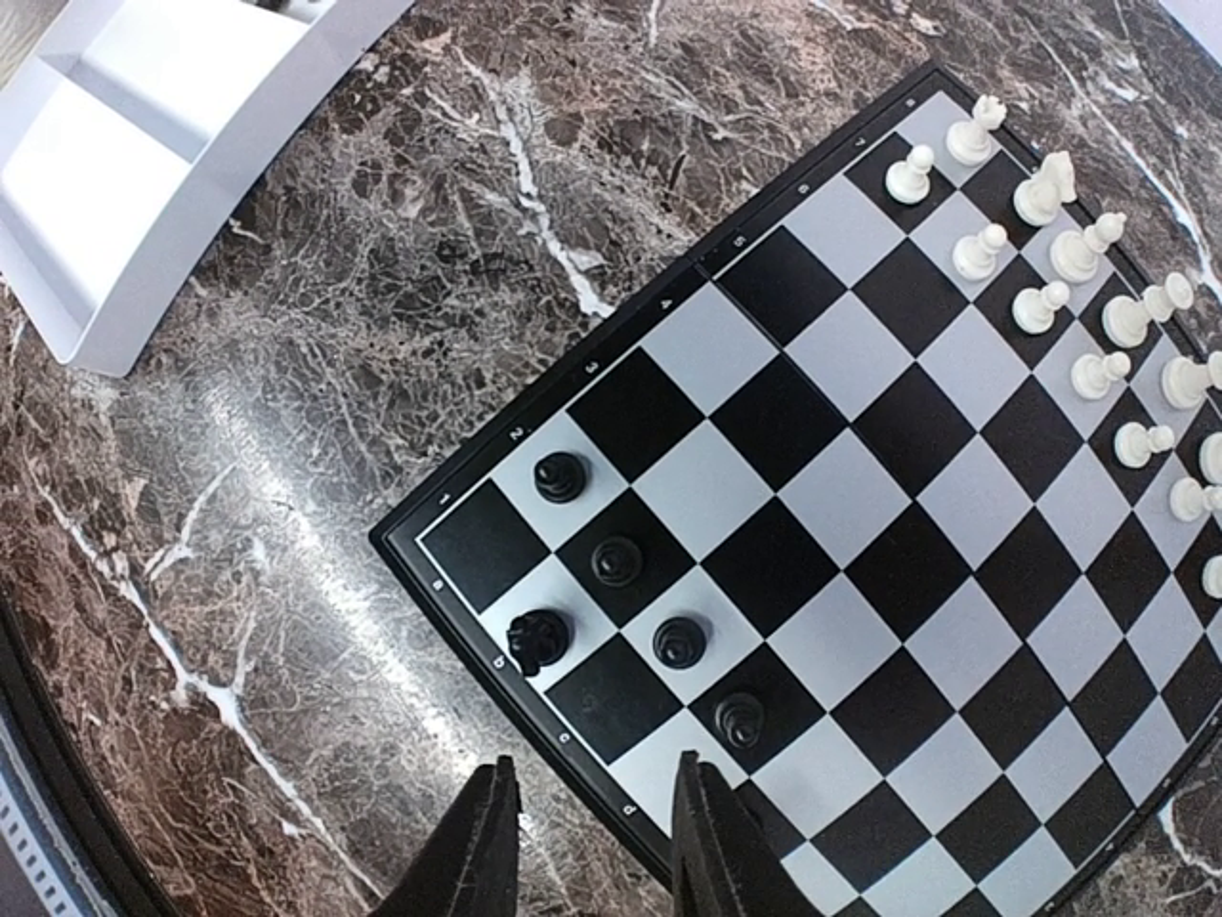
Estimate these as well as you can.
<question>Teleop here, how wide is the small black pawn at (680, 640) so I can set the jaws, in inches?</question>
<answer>approximately 0.6 in</answer>
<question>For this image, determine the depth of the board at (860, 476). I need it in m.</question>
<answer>approximately 0.191 m</answer>
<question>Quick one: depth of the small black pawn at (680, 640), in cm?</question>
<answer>approximately 18.7 cm</answer>
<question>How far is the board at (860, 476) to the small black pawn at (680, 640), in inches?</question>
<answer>approximately 2.9 in</answer>
